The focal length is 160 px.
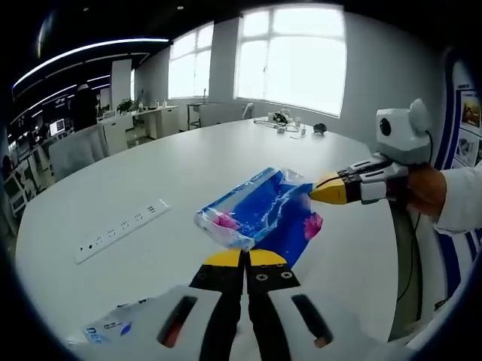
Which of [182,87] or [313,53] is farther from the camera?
[182,87]

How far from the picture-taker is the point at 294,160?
0.666 metres

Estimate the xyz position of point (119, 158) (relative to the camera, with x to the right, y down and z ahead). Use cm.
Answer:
(-61.3, -9.9, 58.9)

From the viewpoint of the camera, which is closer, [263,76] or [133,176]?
[133,176]

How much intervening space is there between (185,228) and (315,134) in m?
1.249

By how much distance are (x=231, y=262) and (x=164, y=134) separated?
3405 millimetres

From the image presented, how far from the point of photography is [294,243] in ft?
0.493

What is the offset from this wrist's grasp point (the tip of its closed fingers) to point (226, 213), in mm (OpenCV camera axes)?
(-16, -16, 30)

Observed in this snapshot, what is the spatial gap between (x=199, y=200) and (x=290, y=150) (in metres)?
0.564

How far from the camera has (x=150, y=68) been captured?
366.5cm

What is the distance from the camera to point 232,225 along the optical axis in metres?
0.142

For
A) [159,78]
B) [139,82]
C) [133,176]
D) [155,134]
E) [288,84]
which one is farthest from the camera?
[139,82]

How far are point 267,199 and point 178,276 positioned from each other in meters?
0.200

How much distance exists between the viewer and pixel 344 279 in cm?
21.0

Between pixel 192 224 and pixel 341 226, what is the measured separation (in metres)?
0.361

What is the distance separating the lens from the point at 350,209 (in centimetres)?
39.1

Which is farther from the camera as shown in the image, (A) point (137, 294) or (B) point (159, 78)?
(B) point (159, 78)

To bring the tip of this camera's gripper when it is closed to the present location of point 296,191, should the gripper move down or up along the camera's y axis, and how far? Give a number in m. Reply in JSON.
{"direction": "up", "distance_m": 0.036}

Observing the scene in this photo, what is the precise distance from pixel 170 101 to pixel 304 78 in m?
3.443

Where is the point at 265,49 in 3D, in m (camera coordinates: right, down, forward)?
(0.312, -2.012, 1.845)

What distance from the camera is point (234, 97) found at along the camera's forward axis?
251.3 centimetres

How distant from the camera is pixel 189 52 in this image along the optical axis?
8.772 feet

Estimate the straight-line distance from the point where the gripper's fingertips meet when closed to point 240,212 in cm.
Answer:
3.9

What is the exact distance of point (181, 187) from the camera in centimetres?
43.6

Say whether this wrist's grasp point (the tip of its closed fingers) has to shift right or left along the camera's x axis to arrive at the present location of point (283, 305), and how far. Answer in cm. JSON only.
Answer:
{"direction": "right", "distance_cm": 1.8}

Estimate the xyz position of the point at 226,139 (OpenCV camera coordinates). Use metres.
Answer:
(-0.101, -0.216, 0.856)

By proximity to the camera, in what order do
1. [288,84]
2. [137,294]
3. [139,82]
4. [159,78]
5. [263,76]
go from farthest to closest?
[139,82] > [159,78] > [263,76] > [288,84] > [137,294]
